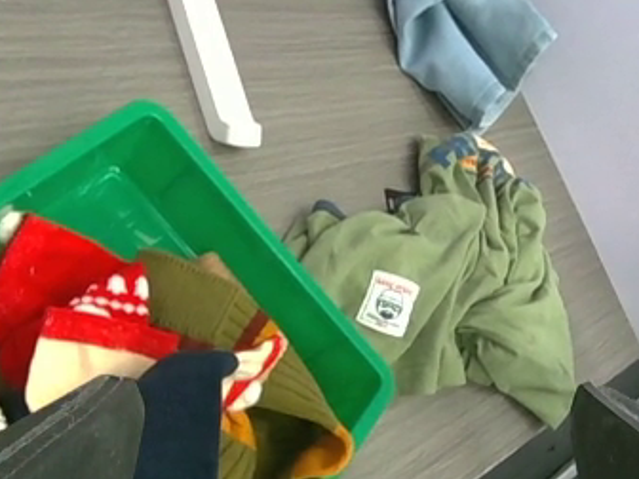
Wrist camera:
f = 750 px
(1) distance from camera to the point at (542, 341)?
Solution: 62.9 cm
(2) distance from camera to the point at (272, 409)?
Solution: 45.2 cm
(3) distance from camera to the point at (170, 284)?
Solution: 43.5 cm
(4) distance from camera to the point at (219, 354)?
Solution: 34.7 cm
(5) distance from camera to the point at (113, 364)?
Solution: 37.1 cm
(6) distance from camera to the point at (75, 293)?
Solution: 41.4 cm
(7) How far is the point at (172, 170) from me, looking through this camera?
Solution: 48.1 cm
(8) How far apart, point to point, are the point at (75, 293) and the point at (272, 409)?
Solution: 13.3 cm
